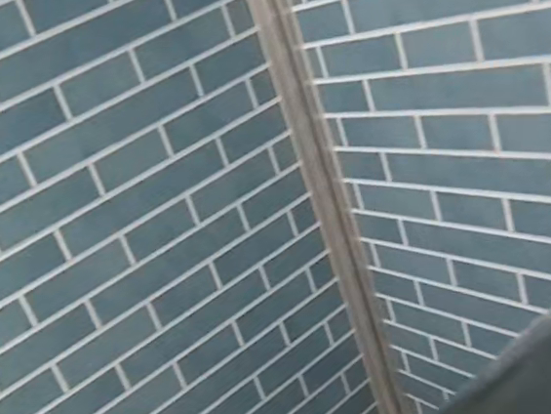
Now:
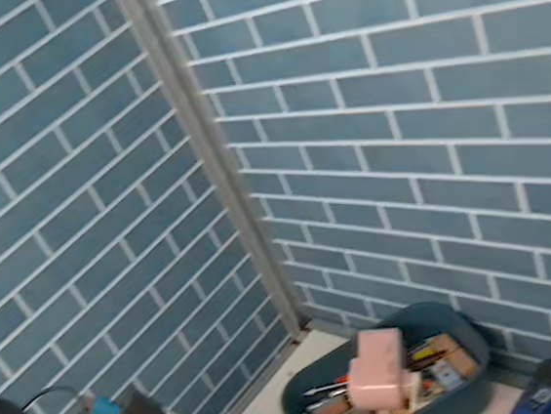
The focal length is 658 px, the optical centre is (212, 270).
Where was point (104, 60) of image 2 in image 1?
[247, 132]
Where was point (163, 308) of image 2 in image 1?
[264, 400]
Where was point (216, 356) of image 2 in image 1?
out of view
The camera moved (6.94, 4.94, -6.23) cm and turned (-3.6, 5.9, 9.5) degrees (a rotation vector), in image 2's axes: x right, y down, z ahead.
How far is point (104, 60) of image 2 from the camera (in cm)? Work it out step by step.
In image 1: (247, 132)
Lens distortion: small, but non-square pixels can throw off triangulation
Depth by eye ≈ 83.6 cm
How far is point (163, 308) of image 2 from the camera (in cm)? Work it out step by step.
In image 1: (264, 400)
Lens distortion: small, but non-square pixels can throw off triangulation
Depth by eye ≈ 94.2 cm
